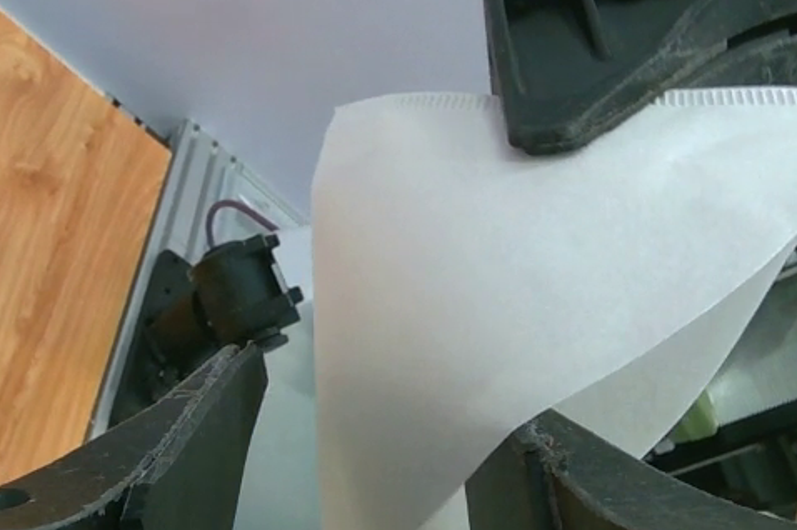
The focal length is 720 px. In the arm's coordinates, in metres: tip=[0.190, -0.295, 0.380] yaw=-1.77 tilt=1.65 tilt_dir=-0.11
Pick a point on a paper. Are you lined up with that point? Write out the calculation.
Paper: pixel (544, 282)
Spot straight below the gripper: (351, 356)
Gap right in the image ≈ 0.004 m
Gap up in the image ≈ -0.003 m
Image right, in the arm's axes = (cos(yaw), sin(yaw)) = (cos(-1.77), sin(-1.77)) = (-0.198, -0.980)
Image up, in the arm's axes = (-sin(yaw), cos(yaw)) = (0.980, -0.198)
Move = gap right × image right + gap up × image up = 0.004 × (-0.198, -0.980) + (-0.003) × (0.980, -0.198) = (-0.004, -0.003) m
New position = tip + move = (0.190, -0.295) + (-0.004, -0.003) = (0.186, -0.298) m
Distance to move = √((-0.004)² + (-0.003)²) = 0.005 m
Lined up (within 0.02 m)? 0.005 < 0.02, so yes
